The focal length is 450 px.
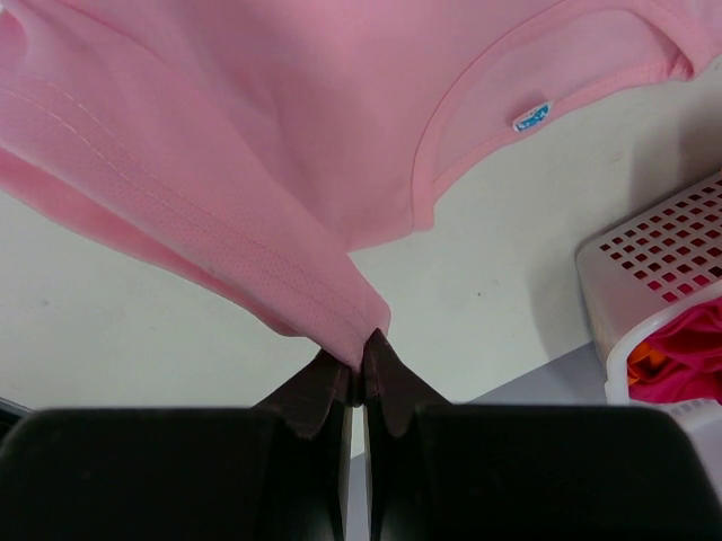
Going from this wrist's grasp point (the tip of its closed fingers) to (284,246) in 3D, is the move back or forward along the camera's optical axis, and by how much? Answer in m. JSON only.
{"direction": "back", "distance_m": 0.022}

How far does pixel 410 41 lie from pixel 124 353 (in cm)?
27.3

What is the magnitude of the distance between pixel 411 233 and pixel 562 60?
135mm

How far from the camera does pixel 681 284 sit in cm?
27.8

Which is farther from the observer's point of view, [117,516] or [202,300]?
[202,300]

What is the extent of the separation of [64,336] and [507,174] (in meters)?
0.309

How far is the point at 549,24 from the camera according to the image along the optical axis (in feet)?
0.755

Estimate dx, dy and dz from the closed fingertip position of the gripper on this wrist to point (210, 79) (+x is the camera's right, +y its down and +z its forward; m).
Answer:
(-0.068, -0.109, 0.056)

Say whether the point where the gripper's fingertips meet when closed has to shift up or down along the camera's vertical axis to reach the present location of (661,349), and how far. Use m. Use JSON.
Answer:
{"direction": "down", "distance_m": 0.033}

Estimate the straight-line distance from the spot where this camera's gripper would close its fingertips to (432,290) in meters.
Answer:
0.213

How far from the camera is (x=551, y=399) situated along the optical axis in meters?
0.513

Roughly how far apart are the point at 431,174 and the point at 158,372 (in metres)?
0.247

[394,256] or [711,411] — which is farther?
[711,411]

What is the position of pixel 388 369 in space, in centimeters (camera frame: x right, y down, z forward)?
(0.7, 2.2, 9.7)

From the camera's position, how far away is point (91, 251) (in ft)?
0.827

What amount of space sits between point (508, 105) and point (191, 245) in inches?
8.27

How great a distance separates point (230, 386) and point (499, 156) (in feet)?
0.895

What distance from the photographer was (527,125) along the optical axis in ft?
0.884

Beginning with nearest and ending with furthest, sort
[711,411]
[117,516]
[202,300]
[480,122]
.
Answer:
[117,516], [480,122], [202,300], [711,411]

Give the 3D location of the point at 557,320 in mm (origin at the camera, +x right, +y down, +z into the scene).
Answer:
(197, 51, 434)

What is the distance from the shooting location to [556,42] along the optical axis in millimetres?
238

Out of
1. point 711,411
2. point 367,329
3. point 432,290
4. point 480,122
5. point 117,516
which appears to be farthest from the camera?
point 711,411

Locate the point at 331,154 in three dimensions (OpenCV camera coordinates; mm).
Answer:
(-14, -63, 248)

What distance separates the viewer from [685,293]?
27.1 cm

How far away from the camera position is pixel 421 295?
0.354 m

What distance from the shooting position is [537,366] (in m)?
0.489

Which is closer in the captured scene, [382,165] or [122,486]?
[122,486]
